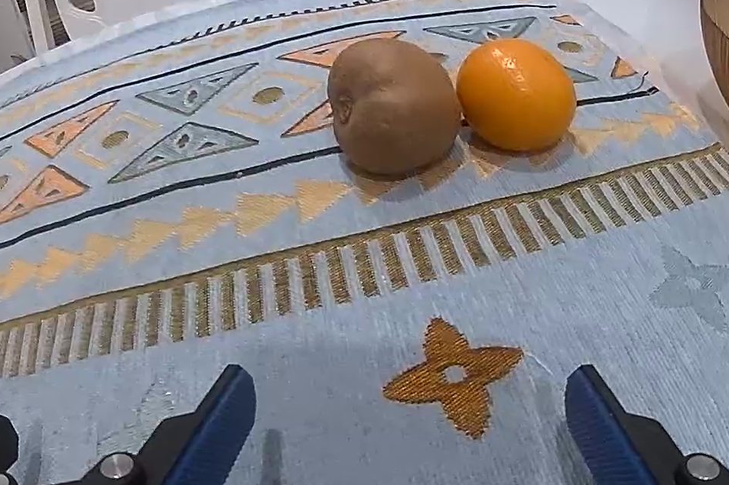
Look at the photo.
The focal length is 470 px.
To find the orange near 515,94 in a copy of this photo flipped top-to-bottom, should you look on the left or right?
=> right
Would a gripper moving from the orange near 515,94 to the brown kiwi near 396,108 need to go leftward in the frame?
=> yes
